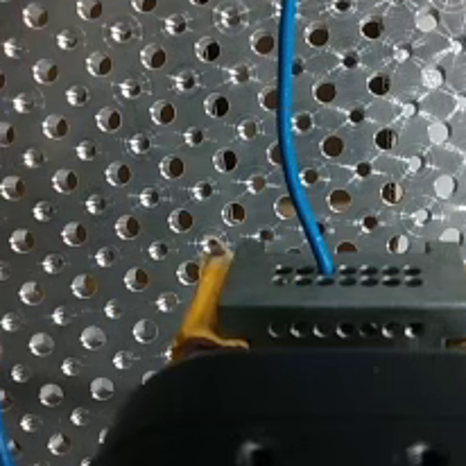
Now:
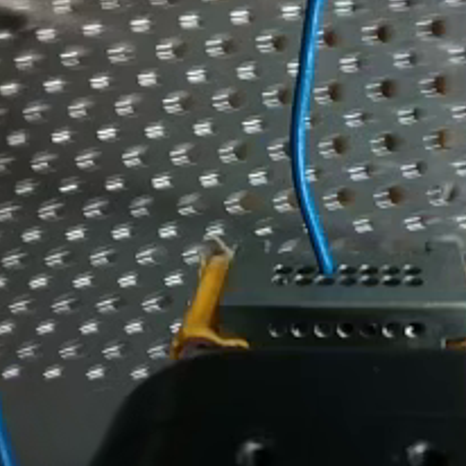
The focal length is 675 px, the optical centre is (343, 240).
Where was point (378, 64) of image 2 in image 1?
[64, 212]
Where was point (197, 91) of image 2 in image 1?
out of view
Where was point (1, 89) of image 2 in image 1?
out of view
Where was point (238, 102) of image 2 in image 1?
out of view
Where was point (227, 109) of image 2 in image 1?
out of view
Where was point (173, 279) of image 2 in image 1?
out of view
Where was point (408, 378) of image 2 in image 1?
on the gripper
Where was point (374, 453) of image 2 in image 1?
on the gripper
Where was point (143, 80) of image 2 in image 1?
out of view
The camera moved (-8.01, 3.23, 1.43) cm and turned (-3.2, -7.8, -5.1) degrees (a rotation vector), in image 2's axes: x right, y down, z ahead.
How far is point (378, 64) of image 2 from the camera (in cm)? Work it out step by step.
Match in image 1: (64, 212)
Lens distortion: small
Without the rotation = (64, 212) rotated by (3.2, 7.8, 5.1) degrees = (170, 156)
Parallax in x = 170 − 378 = -208 px
Pixels from centre = 170 − 343 = -173 px
Depth = (focal length × move right − pixels from centre × move ahead) / parallax = (675 × (-8.01) − (-173) × 1.43) / (-208) = (-5406.75 − (-247.39)) / (-208) = -5159.36 / (-208) = 24.8 cm
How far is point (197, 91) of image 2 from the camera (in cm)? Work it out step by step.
Match in image 1: out of view, so can't triangulate
Estimated depth ≈ 26.3 cm
